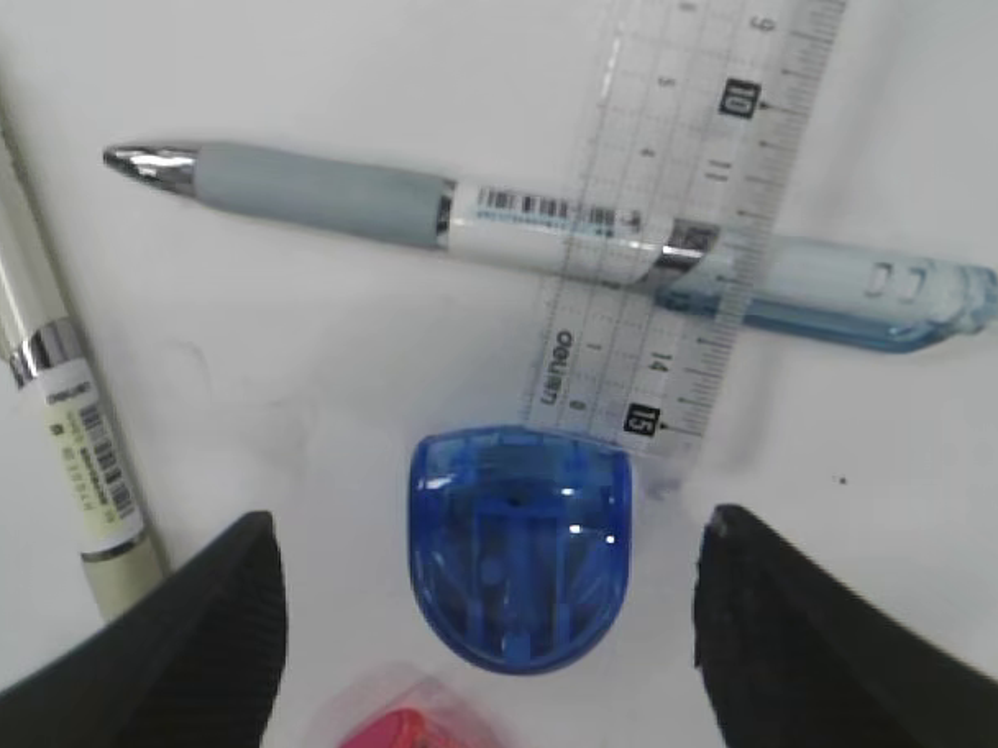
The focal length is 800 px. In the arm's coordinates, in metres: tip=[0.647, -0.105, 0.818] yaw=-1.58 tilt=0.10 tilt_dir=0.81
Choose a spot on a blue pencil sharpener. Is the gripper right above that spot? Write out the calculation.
Blue pencil sharpener: pixel (522, 547)
Going straight down, the gripper lands at: (488, 497)
Offset right in the image ≈ 0.005 m
Offset up in the image ≈ -0.009 m
Image right, in the arm's axes = (cos(yaw), sin(yaw)) = (cos(-1.58), sin(-1.58)) = (-0.009, -1.000)
Image up, in the arm's axes = (-sin(yaw), cos(yaw)) = (1.000, -0.009)
Move = offset right × image right + offset up × image up = 0.005 × (-0.009, -1.000) + (-0.009) × (1.000, -0.009) = (-0.009, -0.005) m
Goal = tip + move = (0.647, -0.105) + (-0.009, -0.005) = (0.638, -0.110) m
Length of the move = √((-0.009)² + (-0.005)²) = 0.010 m
Lined up (within 0.02 m)? 0.010 < 0.02, so yes
